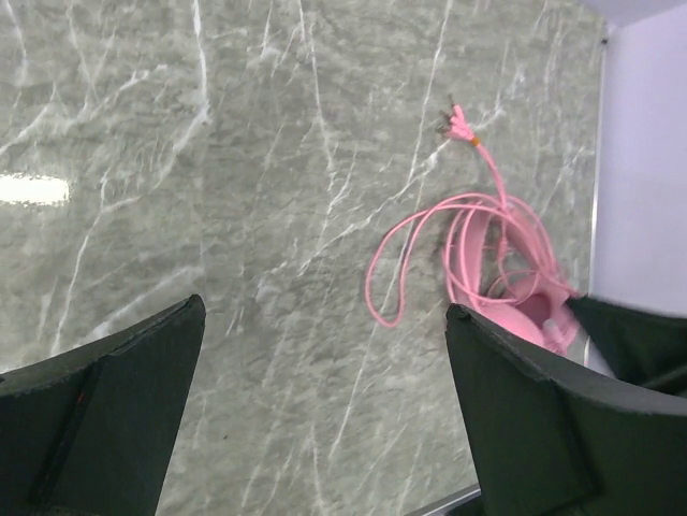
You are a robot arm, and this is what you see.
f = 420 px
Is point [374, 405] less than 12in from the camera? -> no
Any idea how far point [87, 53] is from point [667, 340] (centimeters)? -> 46.5cm
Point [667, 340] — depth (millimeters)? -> 292mm
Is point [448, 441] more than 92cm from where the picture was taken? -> no
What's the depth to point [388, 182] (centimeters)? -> 46.1cm
